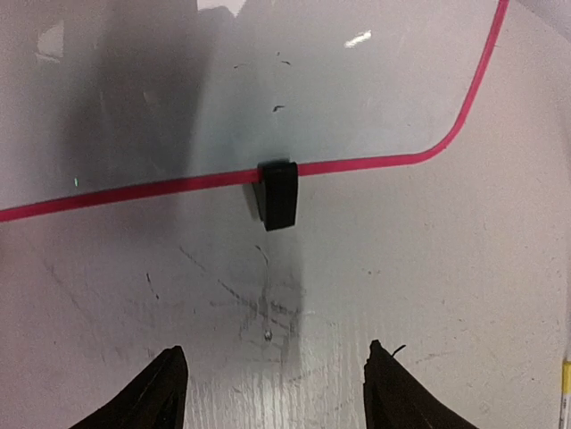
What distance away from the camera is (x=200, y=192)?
14.1 cm

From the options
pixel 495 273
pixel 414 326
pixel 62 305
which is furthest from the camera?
pixel 495 273

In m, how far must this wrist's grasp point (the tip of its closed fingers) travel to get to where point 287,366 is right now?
0.052

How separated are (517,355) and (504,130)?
188mm

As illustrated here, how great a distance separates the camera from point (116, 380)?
11.8 cm

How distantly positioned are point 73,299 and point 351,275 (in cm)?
14.1

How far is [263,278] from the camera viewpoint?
0.465 feet

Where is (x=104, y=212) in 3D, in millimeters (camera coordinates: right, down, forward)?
(-83, 1, 129)

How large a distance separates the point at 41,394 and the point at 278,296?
0.144 metres

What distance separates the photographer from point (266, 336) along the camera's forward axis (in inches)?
5.43

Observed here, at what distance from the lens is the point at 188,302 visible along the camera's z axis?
5.22 inches

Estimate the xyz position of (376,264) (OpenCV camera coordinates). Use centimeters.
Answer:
(5.3, 2.9, 15.6)

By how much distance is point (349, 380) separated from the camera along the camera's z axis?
5.64 inches

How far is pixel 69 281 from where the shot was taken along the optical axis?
0.121 m

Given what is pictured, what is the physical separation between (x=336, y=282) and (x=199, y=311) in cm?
6.9

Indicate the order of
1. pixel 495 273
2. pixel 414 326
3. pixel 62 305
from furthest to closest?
pixel 495 273 > pixel 414 326 > pixel 62 305

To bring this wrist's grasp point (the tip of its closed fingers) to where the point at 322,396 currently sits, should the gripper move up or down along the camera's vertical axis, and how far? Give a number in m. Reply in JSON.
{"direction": "down", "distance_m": 0.047}

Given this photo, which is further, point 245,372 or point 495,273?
point 495,273

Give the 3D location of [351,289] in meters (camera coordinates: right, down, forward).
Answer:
(0.038, 0.041, 0.151)

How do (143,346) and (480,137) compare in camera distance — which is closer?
(143,346)

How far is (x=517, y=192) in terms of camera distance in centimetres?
19.6

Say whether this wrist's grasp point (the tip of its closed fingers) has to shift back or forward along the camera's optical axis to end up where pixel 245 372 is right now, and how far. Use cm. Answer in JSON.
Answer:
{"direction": "forward", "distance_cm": 3.9}

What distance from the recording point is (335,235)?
153 mm

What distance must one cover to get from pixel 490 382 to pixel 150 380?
0.233m

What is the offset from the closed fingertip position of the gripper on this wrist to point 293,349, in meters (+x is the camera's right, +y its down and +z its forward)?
(0.008, 0.017, 0.046)

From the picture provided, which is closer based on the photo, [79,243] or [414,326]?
[79,243]

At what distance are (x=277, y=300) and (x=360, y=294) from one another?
0.045 meters
